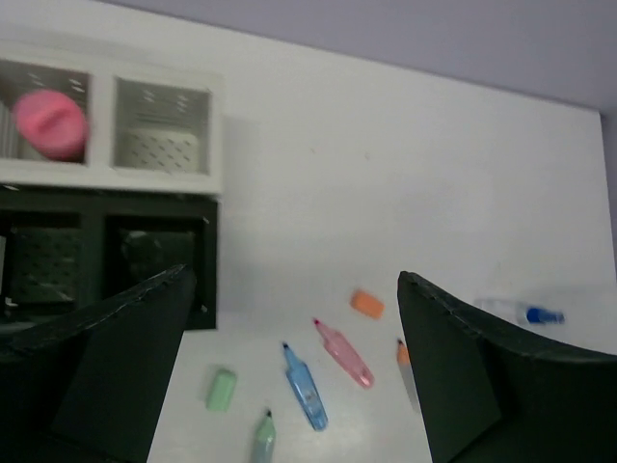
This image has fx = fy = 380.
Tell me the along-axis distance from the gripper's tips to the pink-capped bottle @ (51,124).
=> ~5.6 in
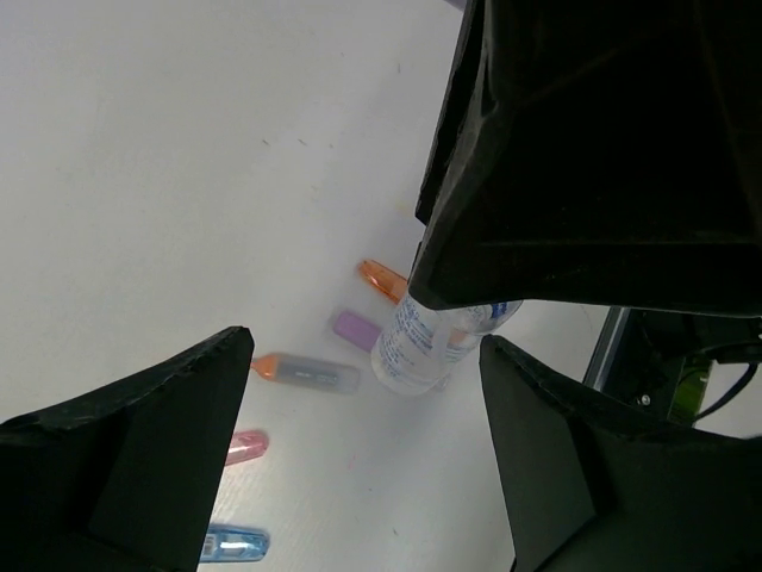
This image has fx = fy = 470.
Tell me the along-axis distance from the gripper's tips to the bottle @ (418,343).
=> ~0.4 in
